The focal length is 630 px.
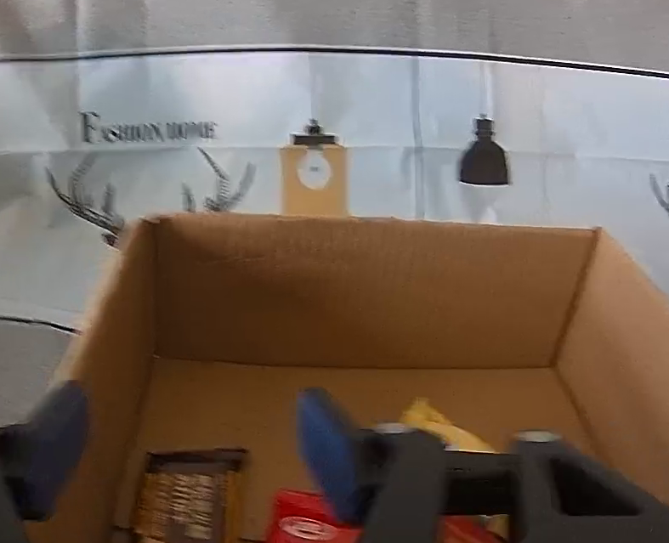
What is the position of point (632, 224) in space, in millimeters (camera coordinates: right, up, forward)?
(313, 45, 610)

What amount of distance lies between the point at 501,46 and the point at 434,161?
13.4 cm

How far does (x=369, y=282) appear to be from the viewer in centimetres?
36.6

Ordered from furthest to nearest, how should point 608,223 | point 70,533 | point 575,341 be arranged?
point 608,223, point 575,341, point 70,533

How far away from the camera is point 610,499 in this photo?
8.0 cm

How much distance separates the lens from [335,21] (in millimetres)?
553

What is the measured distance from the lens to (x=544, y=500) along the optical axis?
0.078 m

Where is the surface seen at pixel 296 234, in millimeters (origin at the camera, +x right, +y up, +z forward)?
(-21, 20, 347)

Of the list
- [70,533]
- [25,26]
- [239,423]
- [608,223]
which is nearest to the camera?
[70,533]

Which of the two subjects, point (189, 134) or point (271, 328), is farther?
point (189, 134)

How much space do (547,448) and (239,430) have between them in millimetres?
269

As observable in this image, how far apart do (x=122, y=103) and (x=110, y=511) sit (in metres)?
0.398

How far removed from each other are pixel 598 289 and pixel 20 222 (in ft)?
1.592

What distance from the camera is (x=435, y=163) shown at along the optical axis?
23.22 inches

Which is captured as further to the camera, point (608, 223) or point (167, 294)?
point (608, 223)

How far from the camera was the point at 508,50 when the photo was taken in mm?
580

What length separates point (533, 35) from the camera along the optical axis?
1.901ft

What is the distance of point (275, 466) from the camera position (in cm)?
32.2

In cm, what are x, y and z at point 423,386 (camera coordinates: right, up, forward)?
(5.7, -7.0, 38.7)

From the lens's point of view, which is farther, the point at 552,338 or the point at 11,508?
the point at 552,338

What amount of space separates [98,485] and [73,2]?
0.453 metres

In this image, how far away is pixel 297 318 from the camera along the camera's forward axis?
375mm

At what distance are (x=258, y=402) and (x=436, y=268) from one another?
0.419 feet
